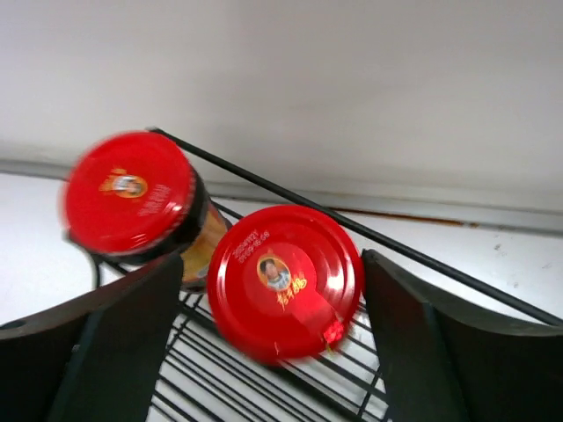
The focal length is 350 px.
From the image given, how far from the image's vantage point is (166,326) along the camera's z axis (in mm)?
127

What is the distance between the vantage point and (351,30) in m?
0.24

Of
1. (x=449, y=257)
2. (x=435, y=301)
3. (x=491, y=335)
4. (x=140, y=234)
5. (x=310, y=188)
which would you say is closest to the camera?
(x=491, y=335)

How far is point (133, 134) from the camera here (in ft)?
0.57

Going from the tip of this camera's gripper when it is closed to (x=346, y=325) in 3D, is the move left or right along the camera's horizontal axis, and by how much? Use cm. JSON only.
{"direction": "right", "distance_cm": 2.9}

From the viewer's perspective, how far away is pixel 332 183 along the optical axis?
454mm

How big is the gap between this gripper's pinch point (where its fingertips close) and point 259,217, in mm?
18

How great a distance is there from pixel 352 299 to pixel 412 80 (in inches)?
8.23

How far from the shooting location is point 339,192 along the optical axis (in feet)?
1.53

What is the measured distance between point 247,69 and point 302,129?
89 mm

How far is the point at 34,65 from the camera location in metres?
0.33

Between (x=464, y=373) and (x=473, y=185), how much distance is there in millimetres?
393

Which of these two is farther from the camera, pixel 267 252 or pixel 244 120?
pixel 244 120

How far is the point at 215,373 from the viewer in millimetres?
396

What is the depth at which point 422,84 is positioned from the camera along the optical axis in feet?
0.90

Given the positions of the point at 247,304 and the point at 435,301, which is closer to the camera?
the point at 435,301

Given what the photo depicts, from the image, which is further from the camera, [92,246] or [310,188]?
[310,188]

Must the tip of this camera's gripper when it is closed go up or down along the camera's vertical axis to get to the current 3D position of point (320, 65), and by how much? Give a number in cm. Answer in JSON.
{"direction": "up", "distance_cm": 13.7}

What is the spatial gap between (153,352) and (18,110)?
1.456 feet

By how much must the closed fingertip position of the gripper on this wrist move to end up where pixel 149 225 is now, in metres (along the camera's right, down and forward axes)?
(-0.055, -0.014, 0.007)

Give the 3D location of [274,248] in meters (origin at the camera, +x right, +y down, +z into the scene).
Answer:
(-0.003, 0.014, 0.143)

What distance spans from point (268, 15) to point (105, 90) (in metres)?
0.21

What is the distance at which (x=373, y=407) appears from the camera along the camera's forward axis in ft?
1.20

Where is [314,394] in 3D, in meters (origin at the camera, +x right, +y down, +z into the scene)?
(0.034, 0.197, 0.375)

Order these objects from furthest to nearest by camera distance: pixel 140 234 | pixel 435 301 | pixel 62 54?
pixel 62 54, pixel 140 234, pixel 435 301

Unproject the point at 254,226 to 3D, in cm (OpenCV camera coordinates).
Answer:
(-1.2, 0.5, 14.8)

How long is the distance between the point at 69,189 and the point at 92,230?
0.03 m
